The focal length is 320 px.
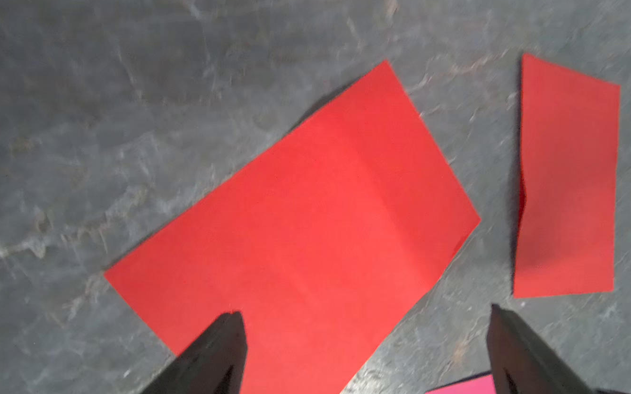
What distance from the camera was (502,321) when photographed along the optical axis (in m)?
0.086

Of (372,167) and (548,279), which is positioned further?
(548,279)

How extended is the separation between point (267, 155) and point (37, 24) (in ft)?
0.413

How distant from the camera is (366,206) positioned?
225 millimetres

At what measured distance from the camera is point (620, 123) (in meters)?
0.314

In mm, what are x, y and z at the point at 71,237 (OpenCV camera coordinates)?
(-119, 17, 180)

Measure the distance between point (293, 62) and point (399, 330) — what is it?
0.192m

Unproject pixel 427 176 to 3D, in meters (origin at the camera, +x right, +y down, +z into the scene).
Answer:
(0.089, -0.015, 0.238)

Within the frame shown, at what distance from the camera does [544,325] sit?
28.1 centimetres

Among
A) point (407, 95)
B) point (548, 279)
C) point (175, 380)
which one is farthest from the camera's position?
point (548, 279)

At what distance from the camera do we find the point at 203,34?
0.623ft

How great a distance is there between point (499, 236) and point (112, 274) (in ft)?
0.897

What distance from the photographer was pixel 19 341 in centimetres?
17.8

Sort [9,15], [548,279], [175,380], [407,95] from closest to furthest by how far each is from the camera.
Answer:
[175,380]
[9,15]
[407,95]
[548,279]

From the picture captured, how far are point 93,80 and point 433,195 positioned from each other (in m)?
0.224

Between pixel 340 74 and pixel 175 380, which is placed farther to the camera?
pixel 340 74

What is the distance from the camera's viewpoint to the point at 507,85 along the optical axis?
260mm

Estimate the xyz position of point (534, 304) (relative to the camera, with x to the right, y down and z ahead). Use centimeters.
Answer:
(20.1, 9.2, 27.7)

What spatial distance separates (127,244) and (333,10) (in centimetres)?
18.4

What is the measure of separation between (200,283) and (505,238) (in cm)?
24.1

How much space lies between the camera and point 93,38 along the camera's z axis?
17.7 centimetres

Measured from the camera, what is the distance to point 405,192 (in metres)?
0.233

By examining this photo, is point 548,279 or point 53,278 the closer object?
point 53,278
